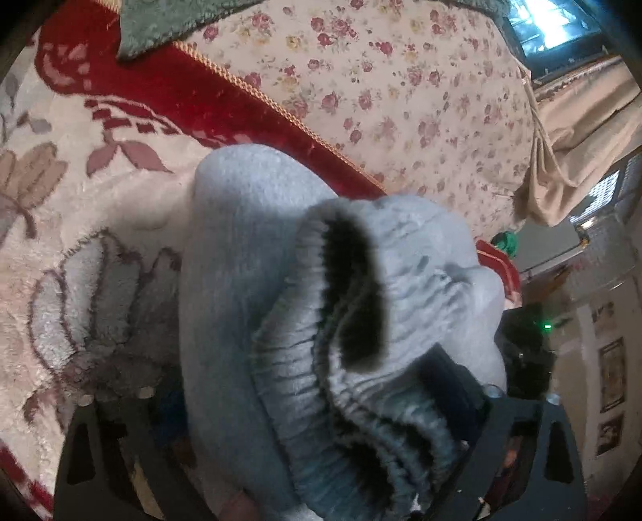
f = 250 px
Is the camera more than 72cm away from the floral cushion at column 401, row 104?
No.

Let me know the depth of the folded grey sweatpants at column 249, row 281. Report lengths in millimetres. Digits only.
82

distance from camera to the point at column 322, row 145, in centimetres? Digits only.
32.0

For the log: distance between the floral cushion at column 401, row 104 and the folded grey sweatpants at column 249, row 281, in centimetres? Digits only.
40.3

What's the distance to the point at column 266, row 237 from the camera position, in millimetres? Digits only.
89

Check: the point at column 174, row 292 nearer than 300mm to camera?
Yes.

